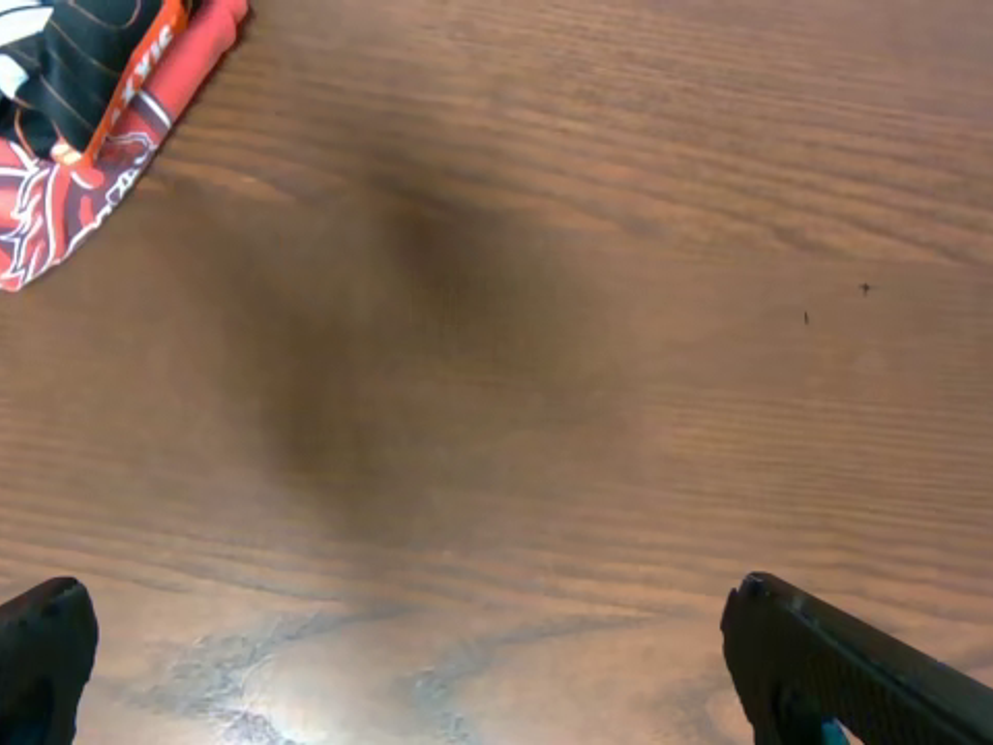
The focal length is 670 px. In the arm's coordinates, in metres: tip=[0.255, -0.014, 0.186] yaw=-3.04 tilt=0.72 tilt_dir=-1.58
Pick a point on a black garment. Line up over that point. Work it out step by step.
Black garment: at (15, 63)
Spot straight below the gripper: (362, 574)
Gap right in the picture: about -0.134 m
Gap up in the picture: about 0.181 m
Picture right, in the arm's axes = (cos(yaw), sin(yaw)) = (cos(-3.04), sin(-3.04)) = (-0.995, -0.101)
Picture up, in the arm's axes = (-sin(yaw), cos(yaw)) = (0.101, -0.995)
Move = gap right * picture right + gap up * picture up = -0.134 * (-0.995, -0.101) + 0.181 * (0.101, -0.995) = (0.152, -0.167) m
New position = tip + move = (0.255, -0.014) + (0.152, -0.167) = (0.407, -0.181) m
Length of the move = sqrt(0.152^2 + (-0.167)^2) = 0.226 m
Lined up before moving (within 0.02 m)? 0.226 >= 0.02, so no
